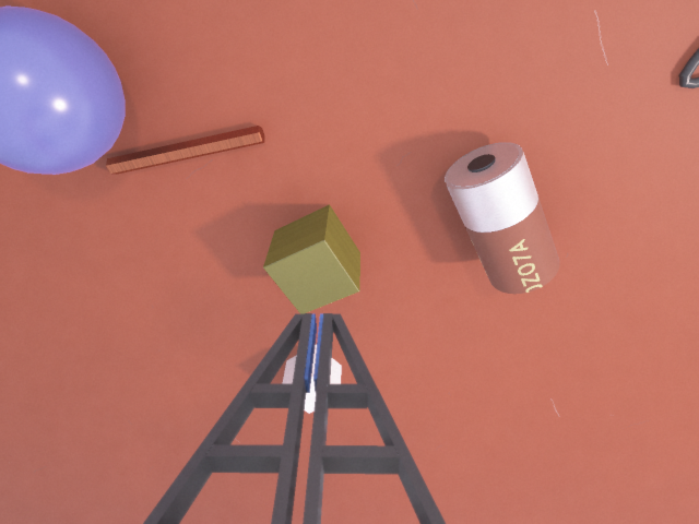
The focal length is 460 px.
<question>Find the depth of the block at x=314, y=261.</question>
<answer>20.2 centimeters</answer>
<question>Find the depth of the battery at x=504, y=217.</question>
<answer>18.5 centimeters</answer>
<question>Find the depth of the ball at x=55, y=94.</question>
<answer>14.7 centimeters</answer>
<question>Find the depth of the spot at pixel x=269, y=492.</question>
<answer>38.4 centimeters</answer>
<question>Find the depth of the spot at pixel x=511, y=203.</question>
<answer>18.2 centimeters</answer>
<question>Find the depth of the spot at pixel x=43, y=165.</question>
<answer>16.0 centimeters</answer>
